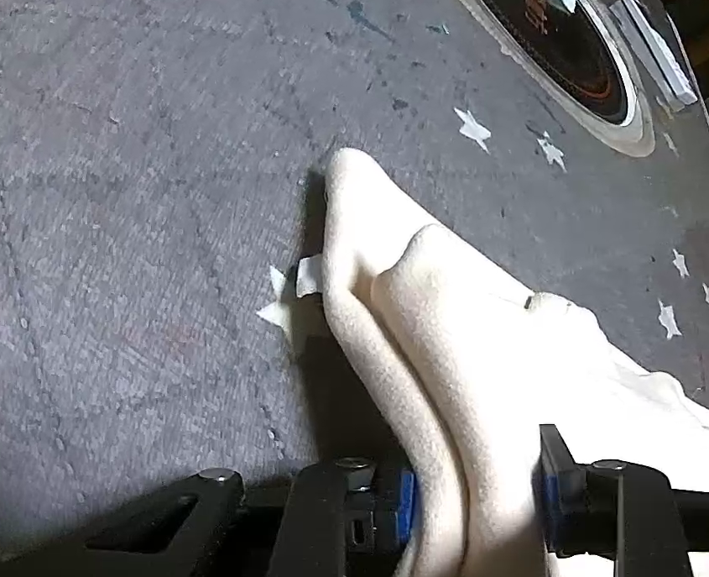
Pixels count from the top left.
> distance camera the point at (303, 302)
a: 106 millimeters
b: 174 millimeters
b
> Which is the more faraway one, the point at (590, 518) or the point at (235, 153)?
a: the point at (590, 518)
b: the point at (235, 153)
b
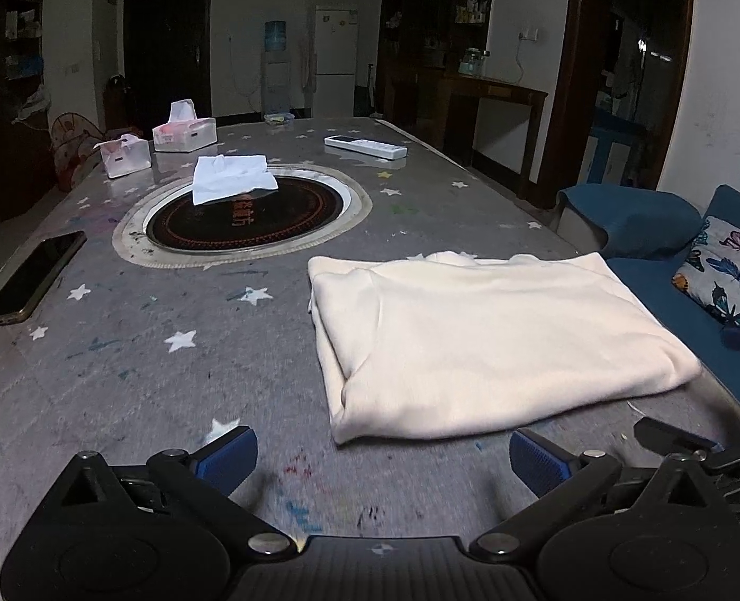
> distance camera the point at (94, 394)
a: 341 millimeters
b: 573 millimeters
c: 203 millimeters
c
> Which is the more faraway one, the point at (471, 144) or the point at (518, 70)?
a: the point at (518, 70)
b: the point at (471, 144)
b
